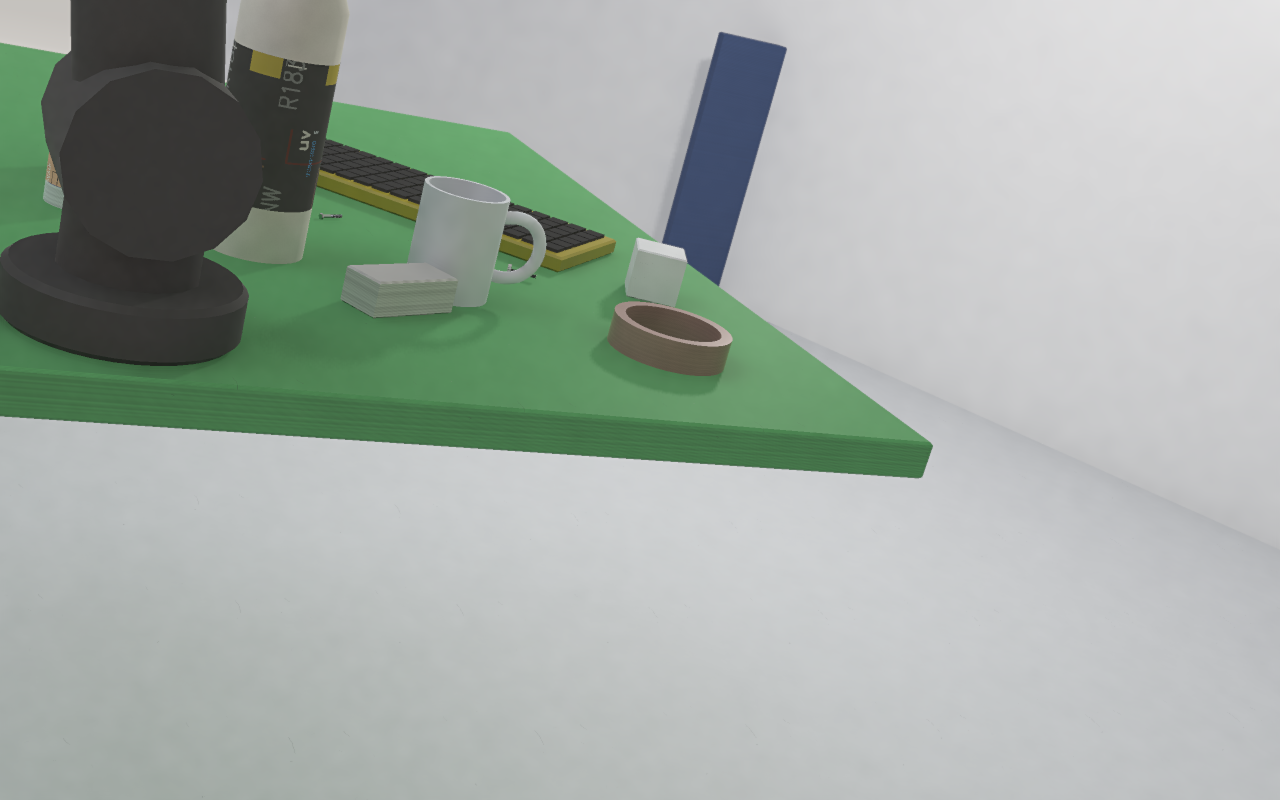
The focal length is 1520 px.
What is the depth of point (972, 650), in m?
2.671
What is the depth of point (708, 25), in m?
4.459
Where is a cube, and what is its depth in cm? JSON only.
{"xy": [655, 272], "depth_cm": 128.8}
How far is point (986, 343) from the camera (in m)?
4.059
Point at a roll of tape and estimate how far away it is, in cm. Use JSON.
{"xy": [668, 347], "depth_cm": 112.1}
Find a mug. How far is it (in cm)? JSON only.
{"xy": [469, 236], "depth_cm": 112.4}
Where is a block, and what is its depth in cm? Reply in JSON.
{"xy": [398, 289], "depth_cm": 107.0}
